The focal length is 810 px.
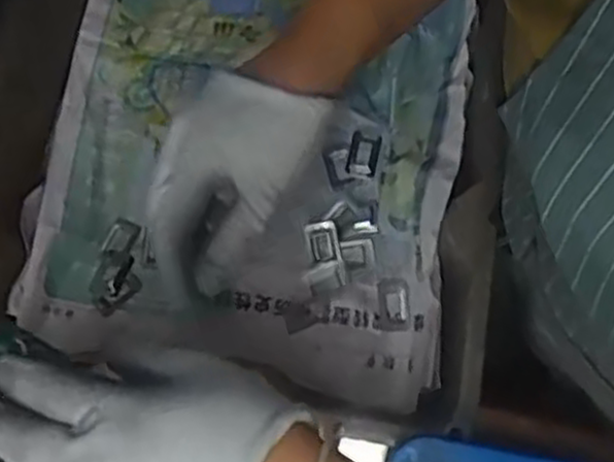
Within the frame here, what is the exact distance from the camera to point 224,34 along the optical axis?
731 mm

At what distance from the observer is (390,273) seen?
67.5 cm

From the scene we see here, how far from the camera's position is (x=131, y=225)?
0.71m

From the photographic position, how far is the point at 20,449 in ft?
1.11

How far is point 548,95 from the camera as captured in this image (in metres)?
0.29

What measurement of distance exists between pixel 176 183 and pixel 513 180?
0.21 metres

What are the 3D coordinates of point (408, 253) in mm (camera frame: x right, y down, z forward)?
(84, 18, 670)

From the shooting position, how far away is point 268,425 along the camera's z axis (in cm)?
32.1

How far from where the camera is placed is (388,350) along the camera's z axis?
663 mm

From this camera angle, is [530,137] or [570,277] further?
[570,277]

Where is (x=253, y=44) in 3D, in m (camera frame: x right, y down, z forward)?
(-0.047, -0.165, 0.710)

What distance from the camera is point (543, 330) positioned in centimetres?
44.9

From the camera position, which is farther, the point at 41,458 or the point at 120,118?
the point at 120,118

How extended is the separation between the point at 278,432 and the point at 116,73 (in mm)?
485

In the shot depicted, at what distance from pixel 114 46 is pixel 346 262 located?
28.1 cm

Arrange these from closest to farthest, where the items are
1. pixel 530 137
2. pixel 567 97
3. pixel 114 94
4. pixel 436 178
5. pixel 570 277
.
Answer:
pixel 567 97
pixel 530 137
pixel 570 277
pixel 436 178
pixel 114 94

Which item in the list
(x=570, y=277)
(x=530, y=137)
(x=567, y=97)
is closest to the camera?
(x=567, y=97)

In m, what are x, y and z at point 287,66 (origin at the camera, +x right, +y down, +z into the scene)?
(-0.009, -0.083, 0.403)

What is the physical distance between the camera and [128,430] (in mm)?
323

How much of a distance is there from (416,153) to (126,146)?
0.826 feet

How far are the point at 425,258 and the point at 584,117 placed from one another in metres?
0.37

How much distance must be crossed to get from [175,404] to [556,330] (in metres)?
0.21
